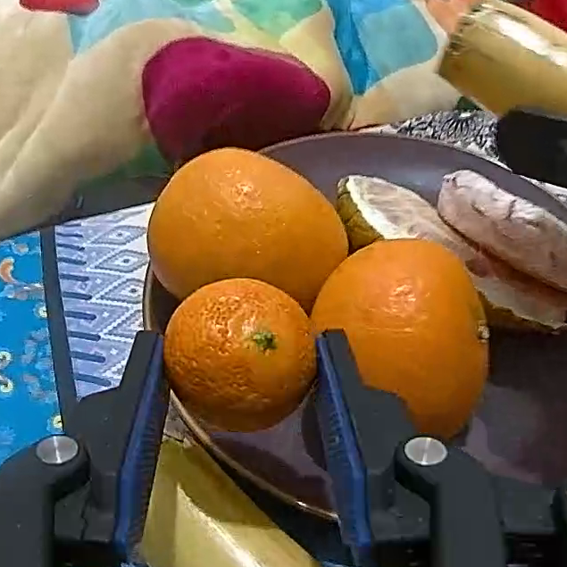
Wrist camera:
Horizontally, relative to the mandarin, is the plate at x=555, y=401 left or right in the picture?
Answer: Right
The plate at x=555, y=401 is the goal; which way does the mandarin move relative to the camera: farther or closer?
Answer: Farther
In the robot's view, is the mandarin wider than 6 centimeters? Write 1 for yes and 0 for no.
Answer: 0
